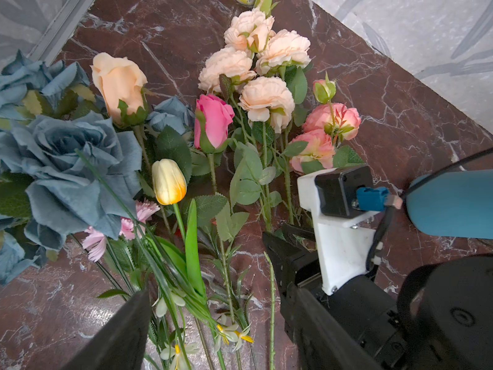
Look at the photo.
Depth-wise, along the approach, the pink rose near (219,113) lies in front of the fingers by 164 mm.
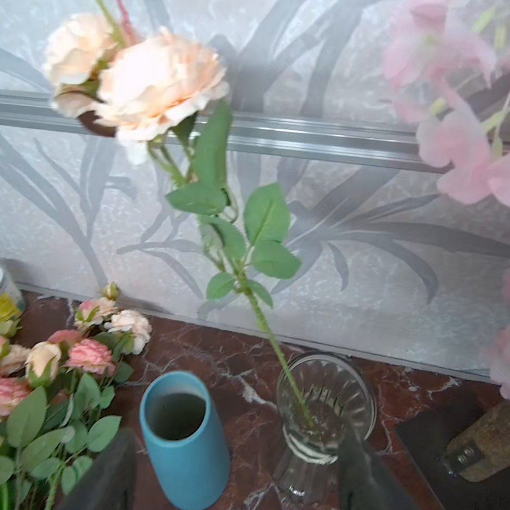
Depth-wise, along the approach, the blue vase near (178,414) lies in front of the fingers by 215 mm.
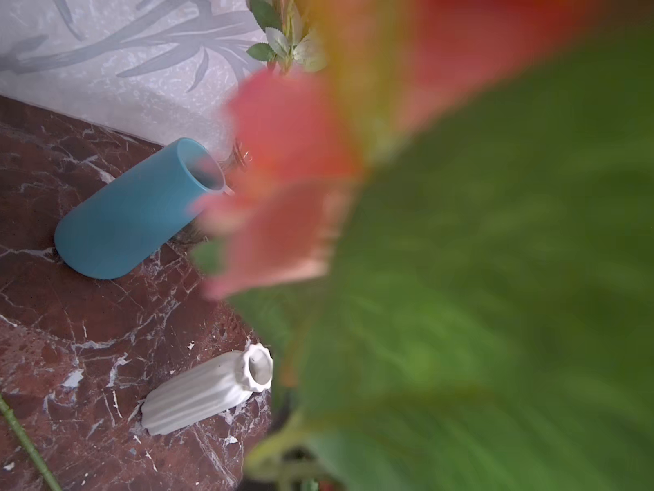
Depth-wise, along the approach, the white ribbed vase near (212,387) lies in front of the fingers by 149 mm.
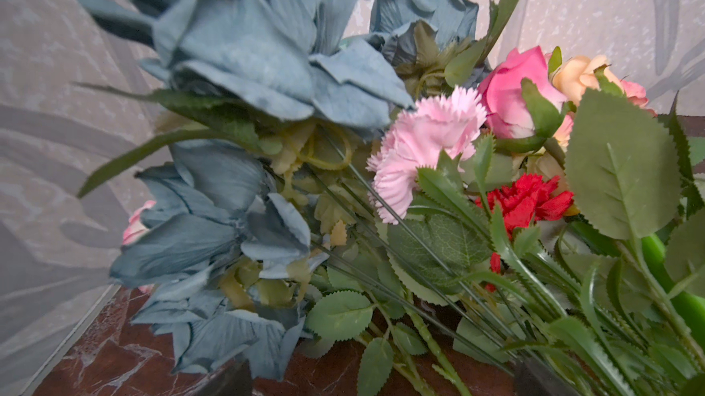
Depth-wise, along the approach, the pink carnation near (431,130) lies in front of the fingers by 59 mm.
